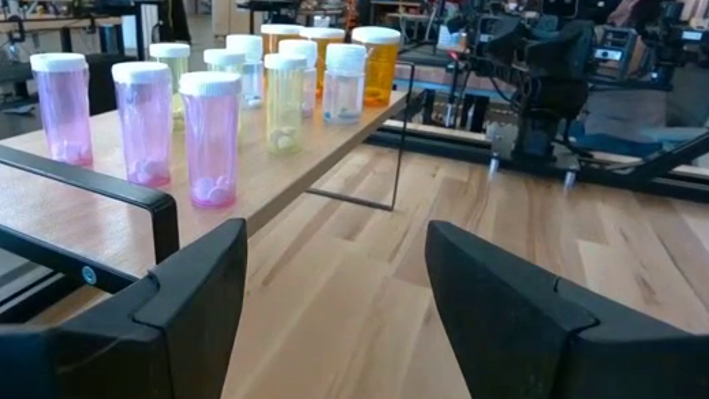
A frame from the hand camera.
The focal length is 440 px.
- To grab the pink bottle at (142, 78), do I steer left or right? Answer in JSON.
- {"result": "left"}
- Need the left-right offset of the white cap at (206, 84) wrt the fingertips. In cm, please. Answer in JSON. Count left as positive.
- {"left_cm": 5.4}
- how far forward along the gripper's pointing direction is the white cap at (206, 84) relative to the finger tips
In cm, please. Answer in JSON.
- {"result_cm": 9.8}
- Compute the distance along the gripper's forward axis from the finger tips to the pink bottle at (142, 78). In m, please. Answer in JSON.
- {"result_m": 0.116}
